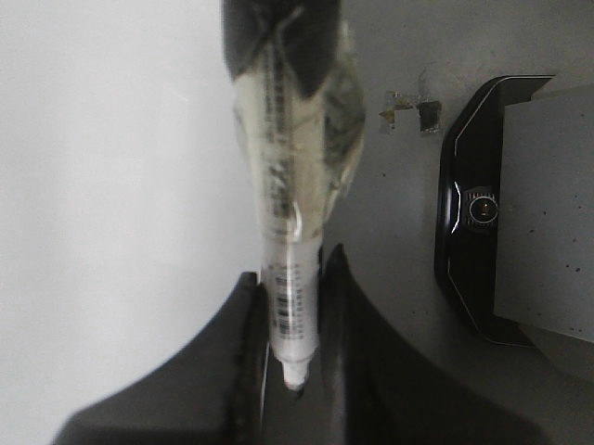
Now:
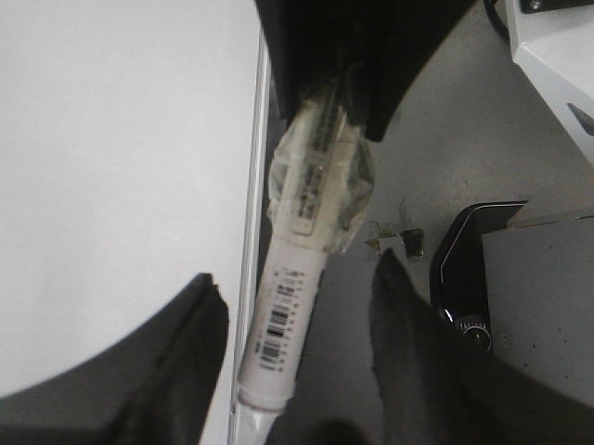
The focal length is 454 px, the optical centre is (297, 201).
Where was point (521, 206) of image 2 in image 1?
[548, 79]
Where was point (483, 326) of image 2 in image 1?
[491, 197]
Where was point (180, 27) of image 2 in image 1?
out of view
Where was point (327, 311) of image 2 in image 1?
hidden
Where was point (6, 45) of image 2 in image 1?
out of view
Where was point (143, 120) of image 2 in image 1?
out of view
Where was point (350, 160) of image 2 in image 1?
moved
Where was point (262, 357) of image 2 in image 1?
moved
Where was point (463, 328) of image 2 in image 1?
[471, 198]
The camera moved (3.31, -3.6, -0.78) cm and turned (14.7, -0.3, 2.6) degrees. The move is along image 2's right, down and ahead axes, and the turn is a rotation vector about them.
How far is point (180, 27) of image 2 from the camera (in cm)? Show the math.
In image 1: out of view, so can't triangulate
Depth by eye ≈ 40.4 cm
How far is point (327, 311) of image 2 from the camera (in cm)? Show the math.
In image 1: hidden, so can't triangulate
Depth by eye ≈ 107.7 cm
